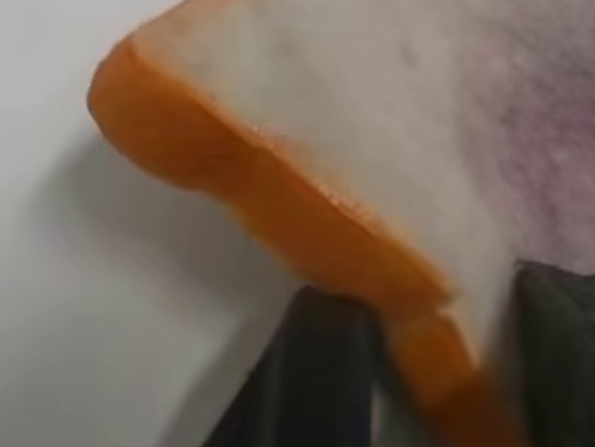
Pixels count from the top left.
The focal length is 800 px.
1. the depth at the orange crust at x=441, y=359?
Roughly 88 mm.
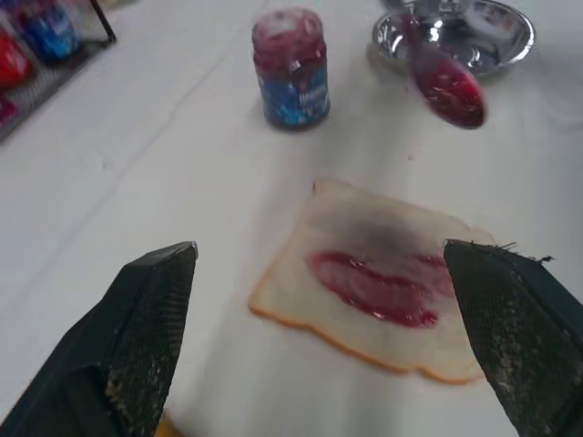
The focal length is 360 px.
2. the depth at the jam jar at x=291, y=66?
Roughly 260 mm.
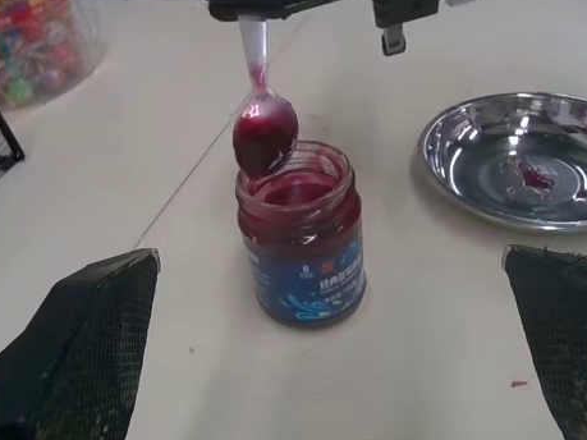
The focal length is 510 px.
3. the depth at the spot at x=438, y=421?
Roughly 211 mm.
